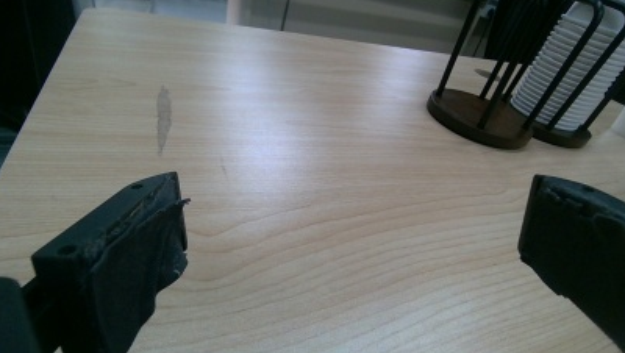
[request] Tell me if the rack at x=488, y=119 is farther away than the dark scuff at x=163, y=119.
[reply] yes
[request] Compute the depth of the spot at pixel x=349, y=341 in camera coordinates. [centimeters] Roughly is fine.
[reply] 14 centimeters
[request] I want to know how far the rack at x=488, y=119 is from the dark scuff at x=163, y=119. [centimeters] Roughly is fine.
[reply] 28 centimeters
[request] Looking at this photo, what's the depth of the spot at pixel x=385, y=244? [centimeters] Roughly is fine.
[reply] 18 centimeters
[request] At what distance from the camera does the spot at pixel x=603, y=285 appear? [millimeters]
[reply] 66 millimeters
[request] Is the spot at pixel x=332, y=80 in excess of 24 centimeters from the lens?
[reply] yes
